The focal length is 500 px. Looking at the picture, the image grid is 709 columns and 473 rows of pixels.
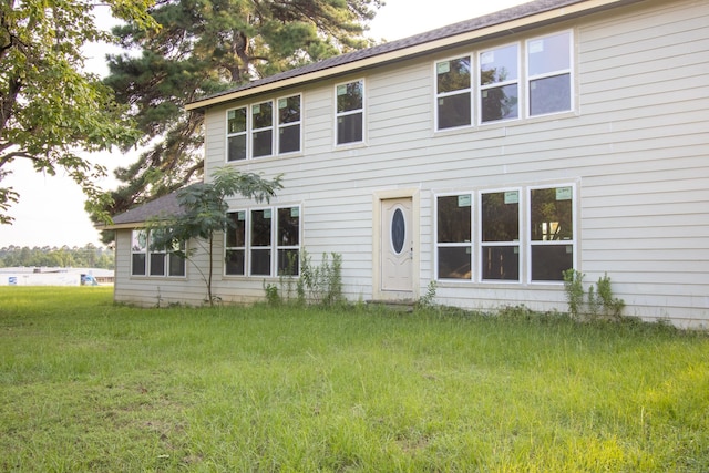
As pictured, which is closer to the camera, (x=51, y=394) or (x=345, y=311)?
(x=51, y=394)

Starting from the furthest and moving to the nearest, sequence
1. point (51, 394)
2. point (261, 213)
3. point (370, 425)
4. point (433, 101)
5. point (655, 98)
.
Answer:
1. point (261, 213)
2. point (433, 101)
3. point (655, 98)
4. point (51, 394)
5. point (370, 425)

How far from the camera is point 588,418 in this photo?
3.20 meters

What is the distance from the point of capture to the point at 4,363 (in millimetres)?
5168

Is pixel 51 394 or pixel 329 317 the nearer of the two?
pixel 51 394

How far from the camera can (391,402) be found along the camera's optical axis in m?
3.53

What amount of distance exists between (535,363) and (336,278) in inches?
226

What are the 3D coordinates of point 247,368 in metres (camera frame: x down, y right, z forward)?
(1.24, -1.01, 4.69)

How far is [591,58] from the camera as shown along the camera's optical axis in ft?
25.0

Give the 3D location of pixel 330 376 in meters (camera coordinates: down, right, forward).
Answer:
(1.21, -0.21, 4.30)

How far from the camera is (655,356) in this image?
16.0ft

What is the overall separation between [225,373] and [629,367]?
11.8ft

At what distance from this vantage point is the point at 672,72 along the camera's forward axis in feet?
22.9

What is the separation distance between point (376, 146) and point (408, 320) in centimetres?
369

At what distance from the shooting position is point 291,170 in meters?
11.0

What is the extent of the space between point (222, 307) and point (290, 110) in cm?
468

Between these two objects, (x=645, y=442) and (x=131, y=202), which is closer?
(x=645, y=442)

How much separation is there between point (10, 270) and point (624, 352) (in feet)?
167

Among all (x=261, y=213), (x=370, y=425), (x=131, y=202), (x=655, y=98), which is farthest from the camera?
(x=131, y=202)

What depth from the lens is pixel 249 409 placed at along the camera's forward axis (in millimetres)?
3457

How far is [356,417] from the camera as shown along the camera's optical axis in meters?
3.24

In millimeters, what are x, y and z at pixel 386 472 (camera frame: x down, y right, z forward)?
(1215, 163, 2559)

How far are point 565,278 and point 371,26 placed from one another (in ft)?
57.1
